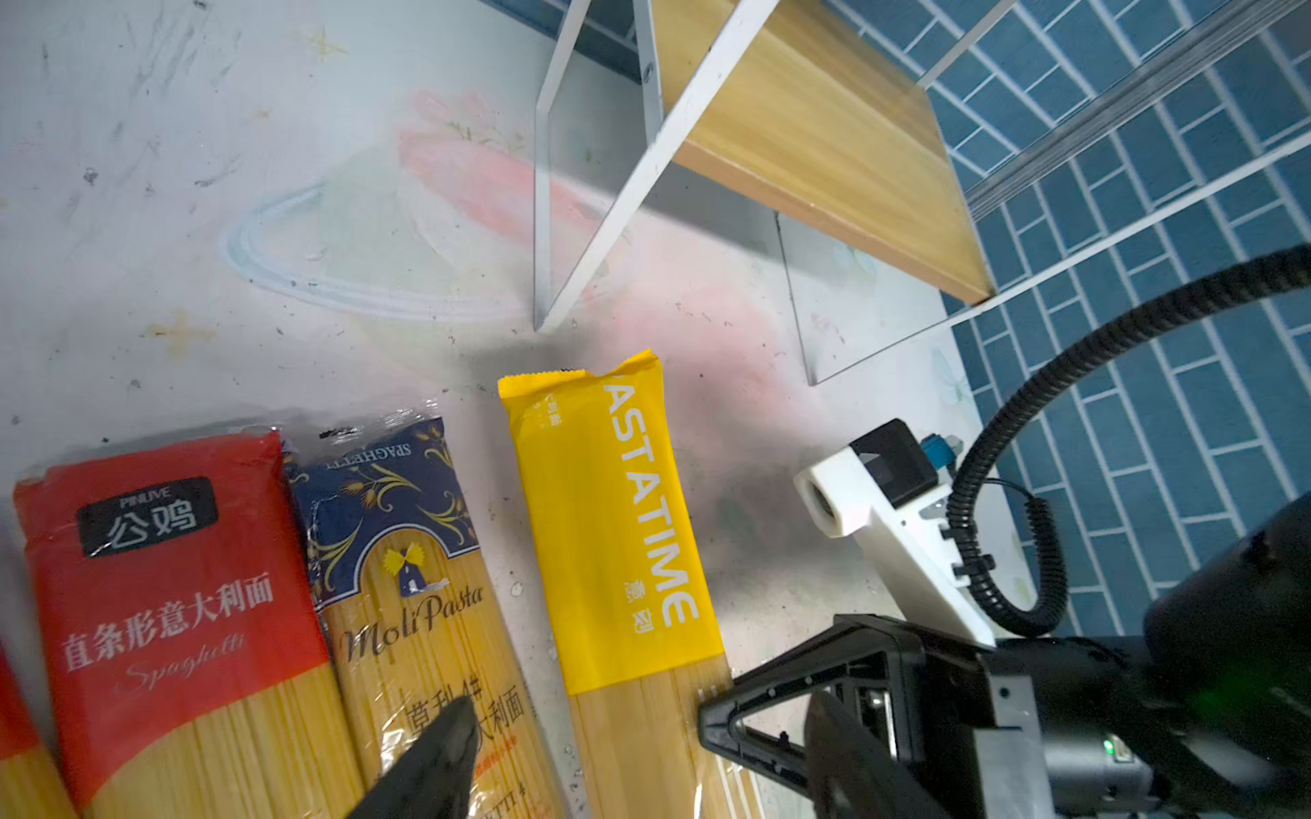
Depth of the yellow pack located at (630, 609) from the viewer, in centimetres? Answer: 20.5 cm.
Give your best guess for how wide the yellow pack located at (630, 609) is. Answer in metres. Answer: 0.073 m.
